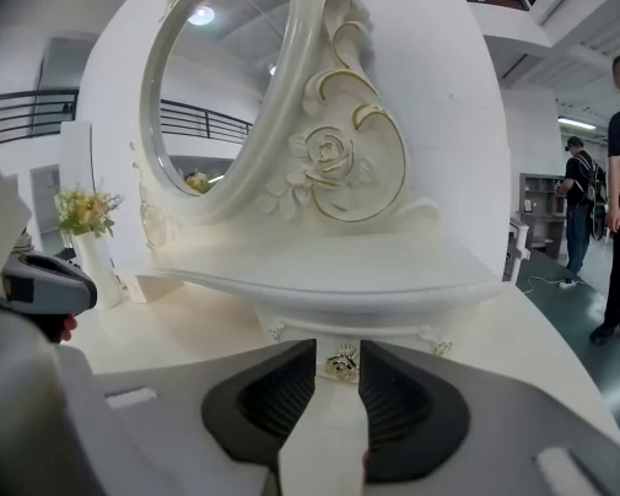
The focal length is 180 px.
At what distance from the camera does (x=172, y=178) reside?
16.53 inches

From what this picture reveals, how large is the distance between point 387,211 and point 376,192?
0.093 ft

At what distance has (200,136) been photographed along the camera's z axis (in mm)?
3794

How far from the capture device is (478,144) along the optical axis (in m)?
0.171

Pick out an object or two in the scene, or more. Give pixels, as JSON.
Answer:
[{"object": "small cream drawer", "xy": [389, 330]}]

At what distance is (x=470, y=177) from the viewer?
190 mm

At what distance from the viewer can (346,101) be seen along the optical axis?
18.9 centimetres

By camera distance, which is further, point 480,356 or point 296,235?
point 296,235

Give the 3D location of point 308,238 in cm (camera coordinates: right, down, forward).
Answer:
(-0.2, -1.3, 27.0)

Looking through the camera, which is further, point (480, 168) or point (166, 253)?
point (166, 253)

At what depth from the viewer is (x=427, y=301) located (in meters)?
0.095

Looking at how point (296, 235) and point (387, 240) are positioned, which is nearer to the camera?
point (387, 240)

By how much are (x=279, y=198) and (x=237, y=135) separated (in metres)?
5.322

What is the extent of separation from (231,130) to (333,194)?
17.597 ft

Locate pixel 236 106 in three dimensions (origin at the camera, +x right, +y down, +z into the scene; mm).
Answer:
(-1902, -3447, 3882)

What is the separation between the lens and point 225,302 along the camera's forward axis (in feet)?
1.140

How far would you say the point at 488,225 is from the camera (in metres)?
0.198

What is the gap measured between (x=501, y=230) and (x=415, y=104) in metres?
0.222
